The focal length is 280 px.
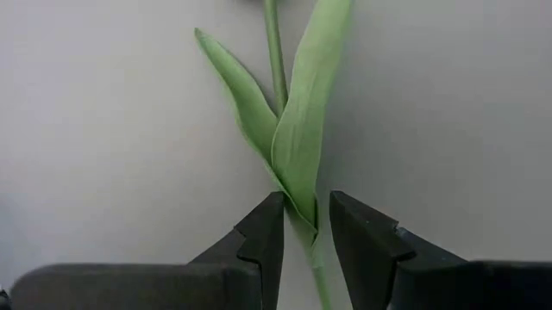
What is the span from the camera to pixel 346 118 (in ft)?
0.375

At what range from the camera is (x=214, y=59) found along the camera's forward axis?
0.112 m

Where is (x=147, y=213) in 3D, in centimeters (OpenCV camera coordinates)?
(-6.7, 2.9, 14.2)

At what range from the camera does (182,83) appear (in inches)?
4.77

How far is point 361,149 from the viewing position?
0.117 meters

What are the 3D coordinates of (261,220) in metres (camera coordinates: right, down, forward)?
(-0.005, 0.017, 0.077)

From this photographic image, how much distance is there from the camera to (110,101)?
0.129 m

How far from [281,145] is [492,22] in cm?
8.7

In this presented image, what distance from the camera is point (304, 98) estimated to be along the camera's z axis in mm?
105

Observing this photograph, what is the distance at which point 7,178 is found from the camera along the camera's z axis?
0.149m

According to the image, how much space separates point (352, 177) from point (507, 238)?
7.0cm

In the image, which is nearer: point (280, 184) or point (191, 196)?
point (280, 184)

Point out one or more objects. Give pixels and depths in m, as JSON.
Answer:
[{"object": "tulip stem", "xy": [304, 232], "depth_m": 0.126}]

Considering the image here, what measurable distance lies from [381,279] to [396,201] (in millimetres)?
64

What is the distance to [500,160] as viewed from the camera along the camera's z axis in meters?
0.109

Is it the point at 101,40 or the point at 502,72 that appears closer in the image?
the point at 502,72

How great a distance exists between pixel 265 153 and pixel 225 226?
44mm
